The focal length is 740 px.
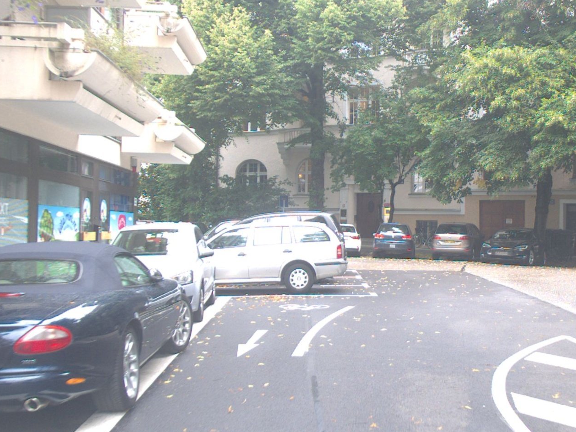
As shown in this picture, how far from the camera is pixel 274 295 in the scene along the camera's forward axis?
15.1 metres

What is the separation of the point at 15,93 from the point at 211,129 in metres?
23.9

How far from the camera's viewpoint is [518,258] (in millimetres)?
27506

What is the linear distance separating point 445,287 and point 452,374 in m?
9.54

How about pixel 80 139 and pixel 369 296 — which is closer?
pixel 369 296

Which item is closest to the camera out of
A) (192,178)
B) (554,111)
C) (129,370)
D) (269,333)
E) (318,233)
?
(129,370)

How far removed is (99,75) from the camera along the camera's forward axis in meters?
12.2

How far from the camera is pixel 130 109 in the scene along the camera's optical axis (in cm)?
1507

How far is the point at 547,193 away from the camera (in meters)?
31.7

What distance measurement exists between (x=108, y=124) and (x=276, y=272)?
14.4 ft

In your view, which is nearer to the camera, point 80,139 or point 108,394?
point 108,394

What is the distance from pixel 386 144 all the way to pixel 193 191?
38.0 feet

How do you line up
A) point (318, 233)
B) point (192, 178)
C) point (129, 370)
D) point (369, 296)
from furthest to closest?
point (192, 178) → point (318, 233) → point (369, 296) → point (129, 370)

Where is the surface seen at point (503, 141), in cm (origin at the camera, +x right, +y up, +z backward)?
(814, 268, -2743)

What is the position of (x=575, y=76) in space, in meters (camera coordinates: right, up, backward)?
(10.67, 4.95, -26.79)

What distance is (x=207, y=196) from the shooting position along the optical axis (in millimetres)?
39275

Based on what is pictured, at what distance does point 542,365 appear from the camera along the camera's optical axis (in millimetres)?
7761

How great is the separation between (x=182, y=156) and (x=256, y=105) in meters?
15.4

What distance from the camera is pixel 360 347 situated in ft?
28.2

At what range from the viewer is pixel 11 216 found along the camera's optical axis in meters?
13.3

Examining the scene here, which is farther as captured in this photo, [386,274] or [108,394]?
[386,274]

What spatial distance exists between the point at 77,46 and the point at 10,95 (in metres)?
1.29

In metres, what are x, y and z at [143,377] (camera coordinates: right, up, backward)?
(-1.19, -1.27, -6.15)
